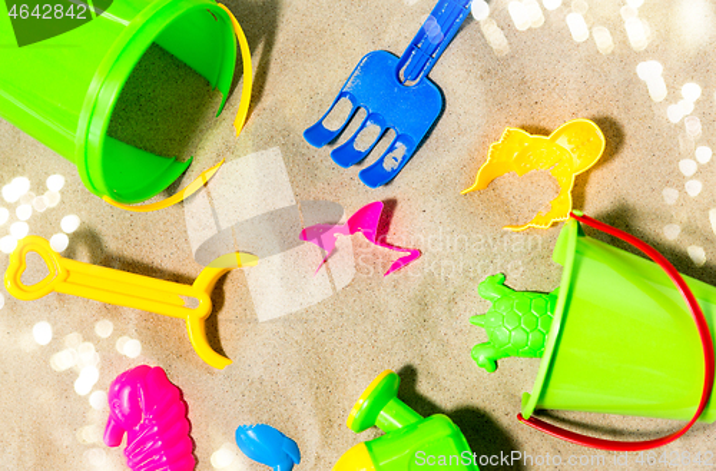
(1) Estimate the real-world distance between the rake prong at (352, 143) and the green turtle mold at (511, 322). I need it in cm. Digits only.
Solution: 17.1
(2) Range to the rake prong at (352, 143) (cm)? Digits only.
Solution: 46.6
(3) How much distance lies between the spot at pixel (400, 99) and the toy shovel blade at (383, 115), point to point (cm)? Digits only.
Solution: 1.7
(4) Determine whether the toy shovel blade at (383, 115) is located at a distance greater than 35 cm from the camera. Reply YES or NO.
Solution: YES
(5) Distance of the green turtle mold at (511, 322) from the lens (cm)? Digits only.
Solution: 42.3
